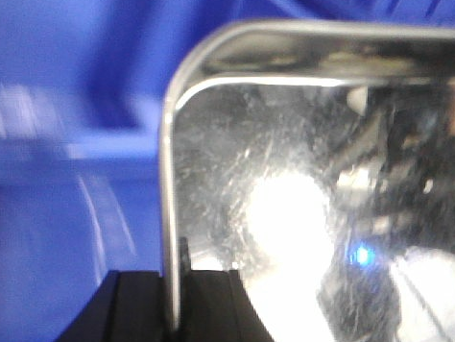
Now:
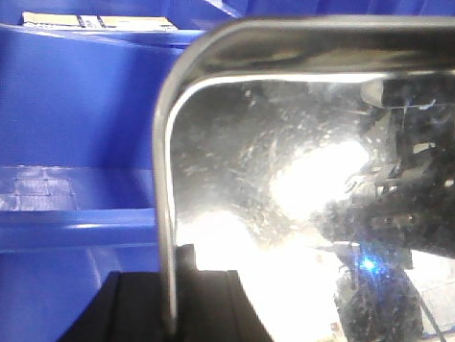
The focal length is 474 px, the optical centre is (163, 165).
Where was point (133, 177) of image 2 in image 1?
[126, 107]
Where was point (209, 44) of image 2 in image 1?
moved
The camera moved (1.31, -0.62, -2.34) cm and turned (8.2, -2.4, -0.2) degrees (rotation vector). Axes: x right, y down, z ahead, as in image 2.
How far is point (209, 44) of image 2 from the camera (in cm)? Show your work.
Same point in image 1: it moved, so can't triangulate
Depth by eye ≈ 13.9 cm
